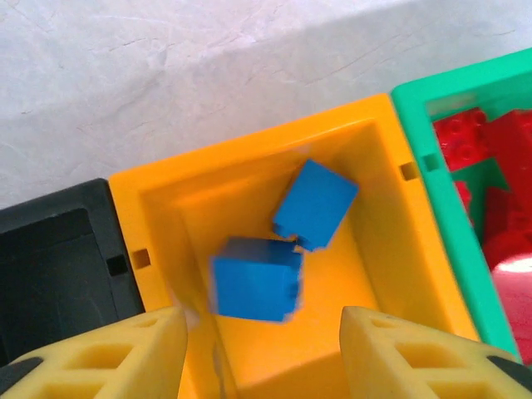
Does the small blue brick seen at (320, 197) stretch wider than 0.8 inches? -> Yes
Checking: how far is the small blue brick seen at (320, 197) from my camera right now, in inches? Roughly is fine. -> 7 inches
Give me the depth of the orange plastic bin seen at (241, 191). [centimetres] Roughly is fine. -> 20 centimetres
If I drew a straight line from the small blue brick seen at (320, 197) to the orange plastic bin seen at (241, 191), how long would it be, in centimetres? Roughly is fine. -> 5 centimetres
